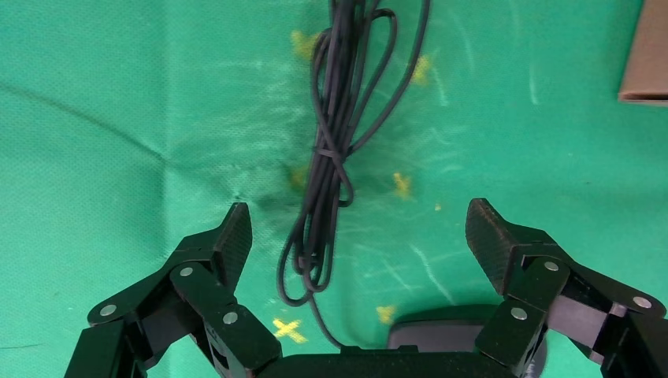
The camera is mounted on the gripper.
| larger camera distance the mouse @ column 456, row 331 or the point at column 228, row 302 | the mouse @ column 456, row 331 |
